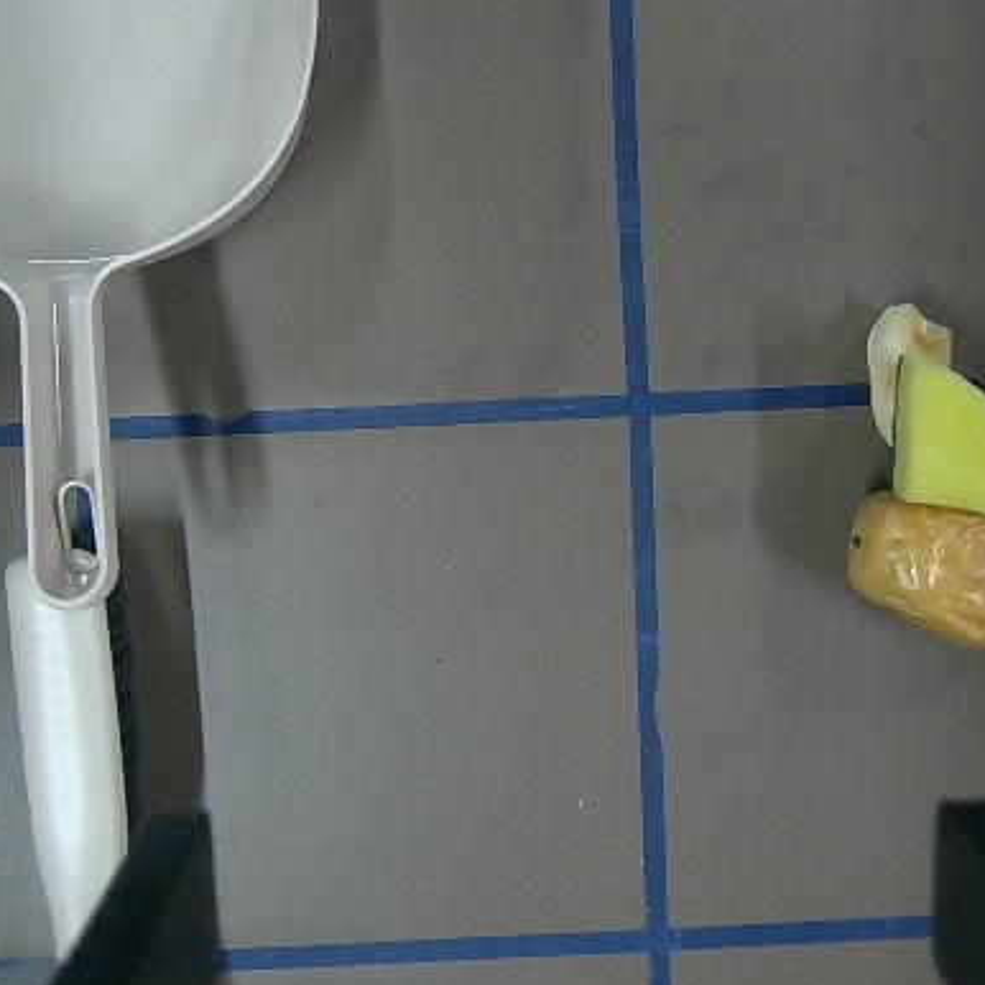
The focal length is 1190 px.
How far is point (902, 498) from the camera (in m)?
0.481
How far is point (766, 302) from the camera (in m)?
0.522
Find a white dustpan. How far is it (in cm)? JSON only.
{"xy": [26, 111], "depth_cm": 51.5}
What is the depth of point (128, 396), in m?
0.521
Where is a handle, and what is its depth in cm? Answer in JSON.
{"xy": [59, 646], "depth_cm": 46.4}
